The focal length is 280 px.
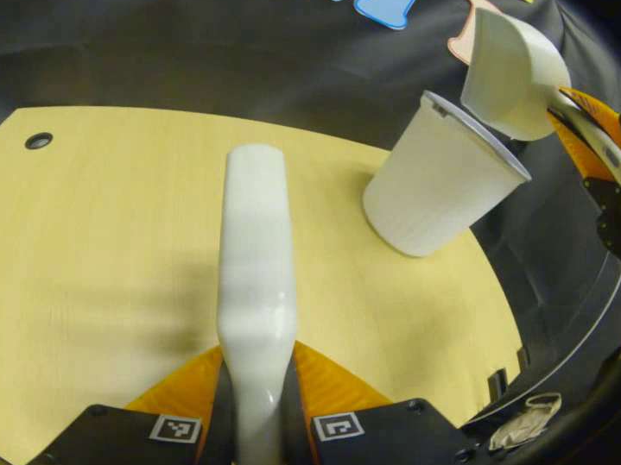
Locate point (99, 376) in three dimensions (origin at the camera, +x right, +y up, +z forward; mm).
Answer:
(-171, -149, 156)

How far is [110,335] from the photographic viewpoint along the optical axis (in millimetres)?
187

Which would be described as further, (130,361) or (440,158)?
(440,158)

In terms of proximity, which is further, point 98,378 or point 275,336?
point 98,378

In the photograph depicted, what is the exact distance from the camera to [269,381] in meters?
0.101

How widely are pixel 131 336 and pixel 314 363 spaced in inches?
7.20

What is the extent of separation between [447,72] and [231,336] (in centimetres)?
73.8

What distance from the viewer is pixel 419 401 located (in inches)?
3.04

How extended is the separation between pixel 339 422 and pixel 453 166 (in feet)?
1.180

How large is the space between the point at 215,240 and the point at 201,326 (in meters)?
0.117

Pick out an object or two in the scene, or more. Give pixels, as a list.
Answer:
- broom (256,251)
- crumpled clear scrap (526,421)
- wooden desktop (65,251)

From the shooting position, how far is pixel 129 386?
0.537 feet

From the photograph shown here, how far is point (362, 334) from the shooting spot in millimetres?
312

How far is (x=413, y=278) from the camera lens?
1.369 ft

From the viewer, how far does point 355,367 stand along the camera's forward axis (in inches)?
10.96

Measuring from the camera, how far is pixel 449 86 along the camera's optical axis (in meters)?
0.546

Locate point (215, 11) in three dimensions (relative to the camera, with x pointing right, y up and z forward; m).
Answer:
(-0.128, 0.411, 0.292)

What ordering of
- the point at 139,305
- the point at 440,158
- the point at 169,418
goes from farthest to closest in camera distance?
the point at 440,158 → the point at 139,305 → the point at 169,418
